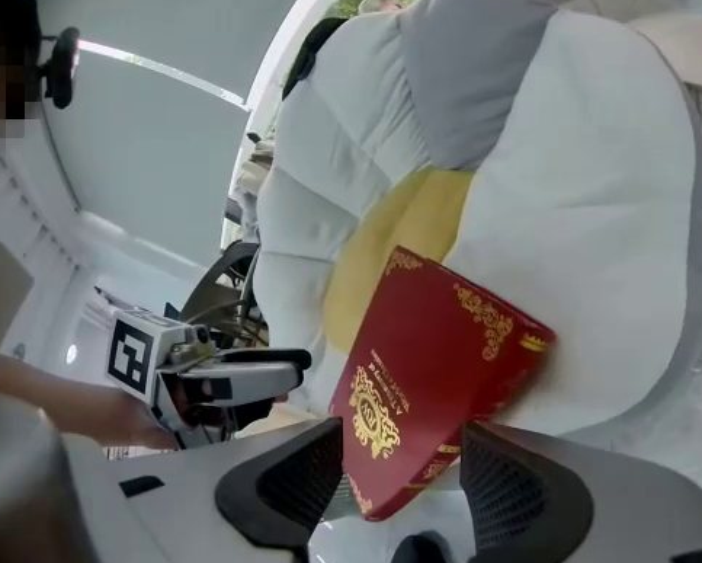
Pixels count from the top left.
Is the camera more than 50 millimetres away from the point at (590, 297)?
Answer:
Yes
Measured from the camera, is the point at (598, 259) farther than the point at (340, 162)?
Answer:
No
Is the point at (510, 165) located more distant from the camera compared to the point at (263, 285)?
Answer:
No
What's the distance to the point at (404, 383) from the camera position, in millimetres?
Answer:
162
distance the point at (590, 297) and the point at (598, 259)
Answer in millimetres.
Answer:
28
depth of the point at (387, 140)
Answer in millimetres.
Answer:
408
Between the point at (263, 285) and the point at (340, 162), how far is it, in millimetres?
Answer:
381
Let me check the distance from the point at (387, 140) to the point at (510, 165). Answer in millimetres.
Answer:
275
